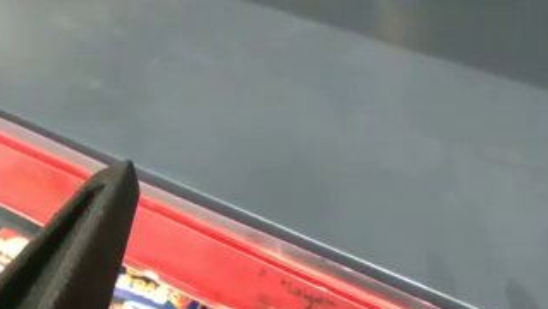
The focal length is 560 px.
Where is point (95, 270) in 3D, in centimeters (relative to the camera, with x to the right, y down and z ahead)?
(-3.1, 2.0, 10.0)

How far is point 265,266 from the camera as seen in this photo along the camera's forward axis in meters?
0.26

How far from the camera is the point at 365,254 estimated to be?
24.4cm

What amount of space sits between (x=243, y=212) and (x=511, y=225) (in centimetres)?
12.5

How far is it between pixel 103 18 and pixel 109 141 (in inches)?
4.02

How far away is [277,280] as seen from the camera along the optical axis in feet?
0.86

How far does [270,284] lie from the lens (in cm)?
26.3

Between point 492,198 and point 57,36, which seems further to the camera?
point 57,36

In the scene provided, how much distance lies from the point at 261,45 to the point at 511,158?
153 mm

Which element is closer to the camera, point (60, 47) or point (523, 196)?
point (523, 196)

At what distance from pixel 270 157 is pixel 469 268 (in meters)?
0.11

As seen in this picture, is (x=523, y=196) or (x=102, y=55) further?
(x=102, y=55)

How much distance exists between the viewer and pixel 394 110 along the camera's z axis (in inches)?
11.99

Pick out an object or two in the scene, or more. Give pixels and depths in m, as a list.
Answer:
- grey shelf (459,148): 0.287 m

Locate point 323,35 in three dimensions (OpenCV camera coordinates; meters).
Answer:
(0.031, -0.071, 0.345)

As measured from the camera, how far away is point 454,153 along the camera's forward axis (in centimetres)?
28.5

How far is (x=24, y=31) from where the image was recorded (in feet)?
1.13

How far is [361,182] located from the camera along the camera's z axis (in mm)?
271
